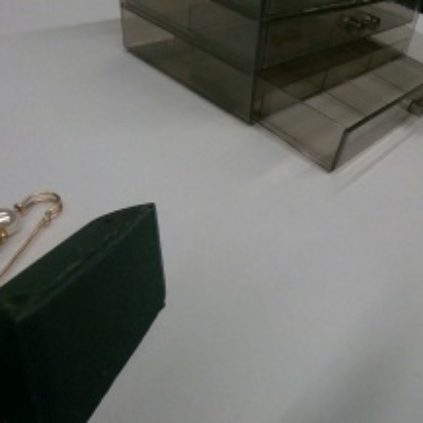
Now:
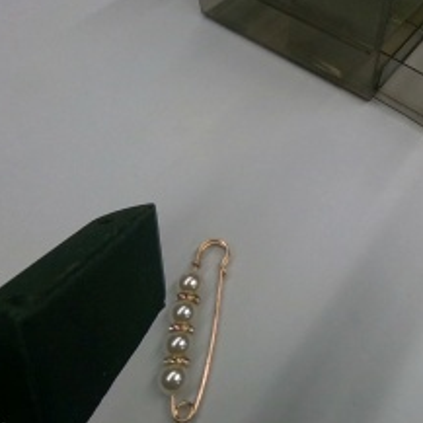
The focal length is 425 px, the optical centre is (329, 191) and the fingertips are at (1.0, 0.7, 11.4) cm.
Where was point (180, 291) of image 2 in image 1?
out of view
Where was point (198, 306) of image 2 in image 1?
[2, 240]
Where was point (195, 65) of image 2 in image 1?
[102, 79]
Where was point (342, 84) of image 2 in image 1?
[231, 110]
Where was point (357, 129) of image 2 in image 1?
[234, 143]
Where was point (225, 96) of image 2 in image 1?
[119, 103]
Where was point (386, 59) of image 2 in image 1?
[270, 86]
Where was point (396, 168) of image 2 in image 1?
[261, 175]
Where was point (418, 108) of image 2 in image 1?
[296, 135]
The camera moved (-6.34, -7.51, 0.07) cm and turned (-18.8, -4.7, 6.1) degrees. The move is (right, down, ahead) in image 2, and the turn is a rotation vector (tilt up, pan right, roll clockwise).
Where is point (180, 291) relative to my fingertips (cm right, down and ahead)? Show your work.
Match in image 1: out of view, so can't triangulate
Estimated depth ≈ 18.6 cm
Right of the camera = (x - centre x) · depth / focal length = (180 - 329) · 18.6 / 425 = -6.5 cm
Down from the camera = (y - centre y) · depth / focal length = (291 - 191) · 18.6 / 425 = 4.4 cm
From the fingertips = (right, down, depth) - fingertips = (-6.5, 4.4, 18.6) - (1.0, 0.7, 11.4) = (-7.5, 3.7, 7.2) cm
Is that point where the fingertips would close? no
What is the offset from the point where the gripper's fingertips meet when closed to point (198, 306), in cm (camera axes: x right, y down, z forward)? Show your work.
Match in image 1: (2, 240)
Lens distortion: small
Without the rotation = (2, 240) rotated by (18.8, 4.7, -6.1) degrees = (53, 132)
Disparity in y = 132 - 306 = -174 px
Pixels from centre = 132 - 191 = -59 px
Depth = (focal length · move down - pixels from centre · move ahead) / disparity = (425 · (-7.51) - (-59) · 0.07) / (-174) = (-3191.75 - (-4.13)) / (-174) = -3187.62 / (-174) = 18.3 cm
Right of the camera = (x - centre x) · depth / focal length = (198 - 329) · 18.3 / 425 = -5.6 cm
Down from the camera = (y - centre y) · depth / focal length = (306 - 191) · 18.3 / 425 = 5.0 cm
From the fingertips = (right, down, depth) - fingertips = (-5.6, 5.0, 18.3) - (1.0, 0.7, 11.4) = (-6.6, 4.3, 6.9) cm
Is that point where the fingertips would close? no
